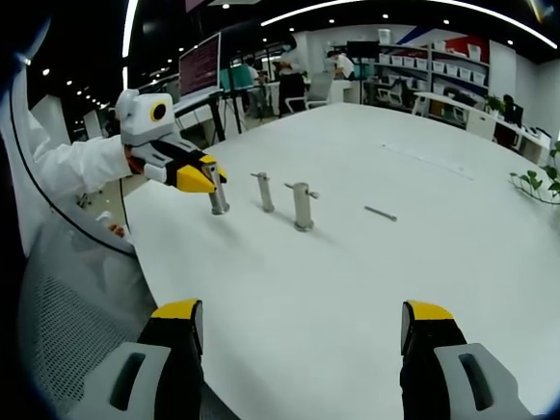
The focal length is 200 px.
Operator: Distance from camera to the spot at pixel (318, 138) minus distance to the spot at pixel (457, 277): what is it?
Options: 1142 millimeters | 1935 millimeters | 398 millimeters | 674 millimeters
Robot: 398 millimeters
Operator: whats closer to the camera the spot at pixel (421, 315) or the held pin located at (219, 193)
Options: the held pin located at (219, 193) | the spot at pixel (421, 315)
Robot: the spot at pixel (421, 315)
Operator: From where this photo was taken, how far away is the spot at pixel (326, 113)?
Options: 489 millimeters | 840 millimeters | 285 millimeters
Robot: 840 millimeters
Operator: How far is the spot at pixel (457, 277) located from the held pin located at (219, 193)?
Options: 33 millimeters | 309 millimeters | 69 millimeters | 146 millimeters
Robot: 309 millimeters
